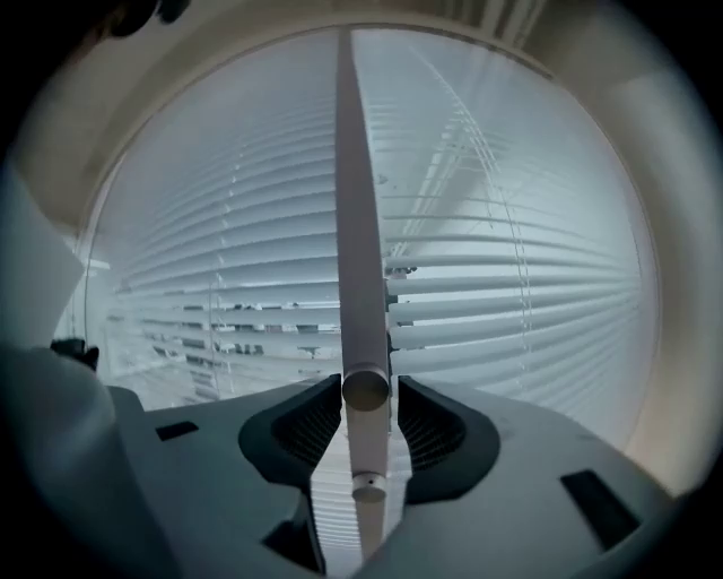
Prompt: At what distance from the camera does pixel (229, 333) appear?
Response: 14.4 centimeters

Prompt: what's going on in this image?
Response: a wide-angle gripper camera is looking at slatted blinds on either side of a grey vertical bar with round metal fittings, with pale and black gripper parts along the bottom.

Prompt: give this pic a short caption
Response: a fisheye view from a gripper facing glass with blinds and a grey upright bar down the middle.

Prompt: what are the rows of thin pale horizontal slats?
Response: window blinds

Prompt: Depth estimate for the point @ (353, 227), please.
Response: 12.3 centimeters

Prompt: What's the depth of pixel (216, 340) in this frame?
Response: 14.5 centimeters

